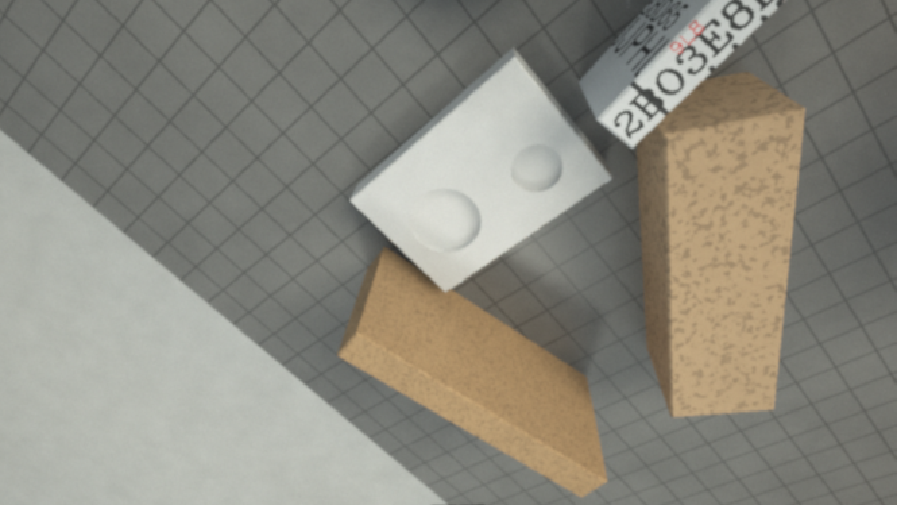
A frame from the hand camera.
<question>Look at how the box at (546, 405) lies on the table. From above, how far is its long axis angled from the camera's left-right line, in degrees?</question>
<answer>36°.</answer>
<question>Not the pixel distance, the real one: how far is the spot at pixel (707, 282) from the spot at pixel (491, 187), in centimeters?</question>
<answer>8 cm.</answer>
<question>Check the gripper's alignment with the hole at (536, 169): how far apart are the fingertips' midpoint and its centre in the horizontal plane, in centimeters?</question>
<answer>6 cm.</answer>
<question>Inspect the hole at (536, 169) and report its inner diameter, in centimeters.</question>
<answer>2 cm.</answer>
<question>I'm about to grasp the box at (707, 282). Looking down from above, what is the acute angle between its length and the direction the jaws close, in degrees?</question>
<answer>77°.</answer>
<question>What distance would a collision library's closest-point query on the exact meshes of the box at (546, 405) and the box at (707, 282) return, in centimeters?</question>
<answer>3 cm.</answer>
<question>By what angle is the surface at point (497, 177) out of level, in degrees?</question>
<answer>0°.</answer>
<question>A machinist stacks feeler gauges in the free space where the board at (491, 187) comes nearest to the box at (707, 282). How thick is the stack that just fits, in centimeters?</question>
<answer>1 cm.</answer>
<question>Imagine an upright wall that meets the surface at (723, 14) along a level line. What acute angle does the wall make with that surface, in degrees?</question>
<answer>90°.</answer>
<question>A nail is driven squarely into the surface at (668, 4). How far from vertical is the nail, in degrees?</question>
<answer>90°.</answer>
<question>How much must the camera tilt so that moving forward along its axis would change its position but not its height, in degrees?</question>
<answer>58°.</answer>
